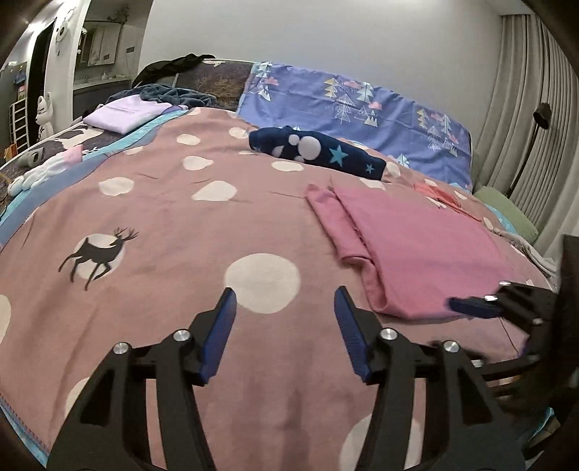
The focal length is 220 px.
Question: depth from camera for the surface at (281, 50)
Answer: Approx. 1.019 metres

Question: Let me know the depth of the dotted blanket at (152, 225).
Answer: Approx. 0.243 metres

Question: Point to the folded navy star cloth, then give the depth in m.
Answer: (318, 152), 0.556 metres

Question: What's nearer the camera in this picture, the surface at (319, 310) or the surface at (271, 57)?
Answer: The surface at (319, 310)

